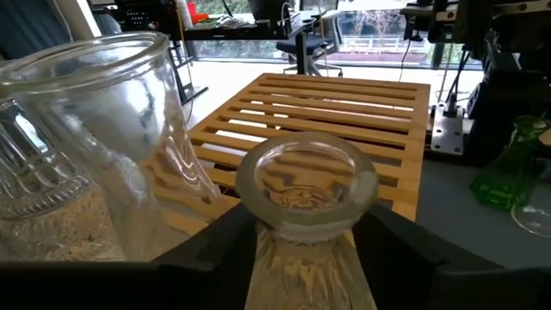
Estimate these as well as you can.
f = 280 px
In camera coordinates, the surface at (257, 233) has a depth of 3.8 inches.
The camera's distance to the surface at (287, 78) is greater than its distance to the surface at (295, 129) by 4.6 inches.
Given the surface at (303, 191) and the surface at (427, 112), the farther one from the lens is the surface at (427, 112).
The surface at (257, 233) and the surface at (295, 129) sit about 8.8 inches from each other.
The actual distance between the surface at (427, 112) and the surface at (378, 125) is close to 2.4 inches.
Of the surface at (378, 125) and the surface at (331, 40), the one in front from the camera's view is the surface at (378, 125).
